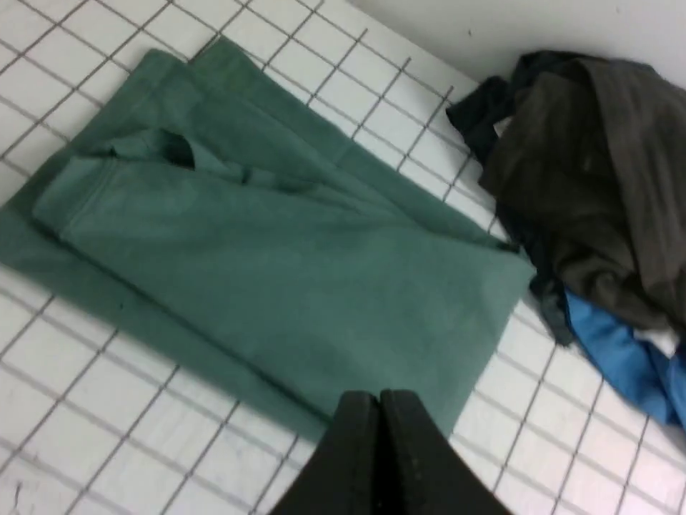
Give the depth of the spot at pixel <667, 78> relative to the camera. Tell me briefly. Looks like 51.4 centimetres.
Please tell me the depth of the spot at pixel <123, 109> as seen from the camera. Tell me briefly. Somewhere near 51.1 centimetres.
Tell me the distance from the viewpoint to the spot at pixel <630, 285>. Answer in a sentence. It's 50.3 centimetres away.
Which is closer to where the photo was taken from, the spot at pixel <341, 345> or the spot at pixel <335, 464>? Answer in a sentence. The nearer one is the spot at pixel <335, 464>.
